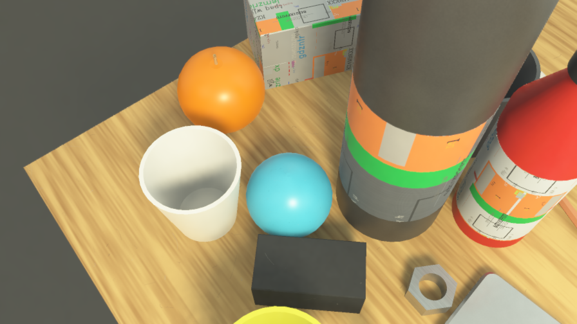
Depth estimate for the nut at (438, 279), please. Give it in m. Roughly is fine.
Answer: ~0.39 meters
depth from camera for the cup at (194, 180)
Give it in m. Roughly is fine.
Answer: ~0.43 meters
Measured from the camera, is the surface at (521, 154) farther than the ball at (289, 195)? (yes/no)
Answer: no
From the camera's point of view, is the surface at (355, 184) more than 0.2 meters away? (yes/no)
Answer: yes
I'd like to know the distance between the nut at (438, 279) and the surface at (530, 42). Give it in m. Roughly is fine.
Answer: ~0.21 meters
